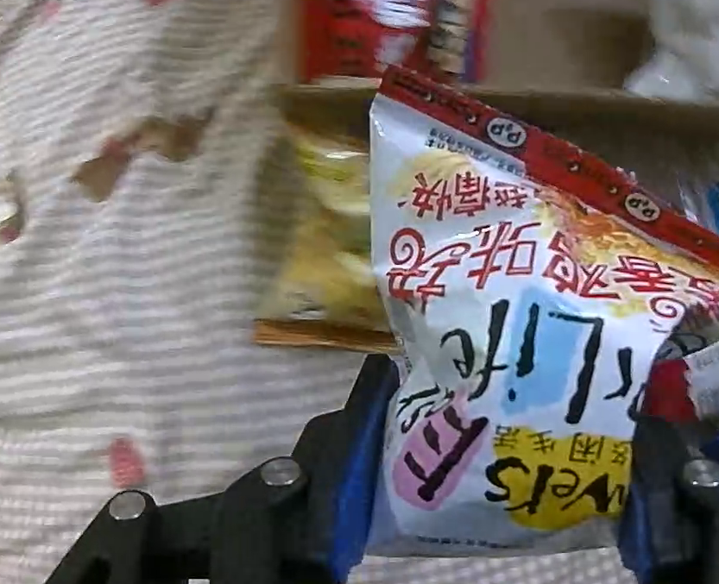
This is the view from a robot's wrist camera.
In the depth comparison of the spot at (278, 278) and the spot at (668, 317), the closer one is the spot at (668, 317).
The estimated depth of the spot at (181, 400) from the camera is 22.3 centimetres.
Along the viewing axis, the spot at (104, 106) lies beyond the spot at (562, 269) by 17.5 centimetres.
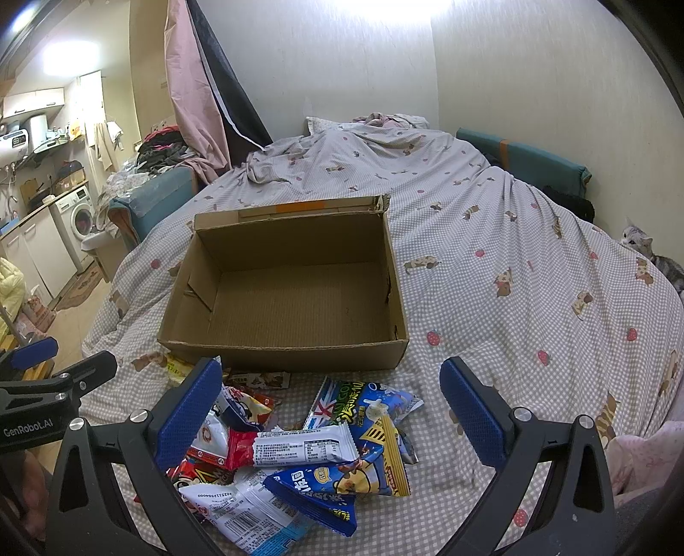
In the depth comparison of the spot at (490, 172) and the spot at (308, 302), the closer one is the spot at (308, 302).
The estimated depth of the spot at (343, 279) from the camera is 40.1 centimetres.
Along the viewing axis, the spot at (455, 171) lies beyond the spot at (541, 216) by 33.4 centimetres.
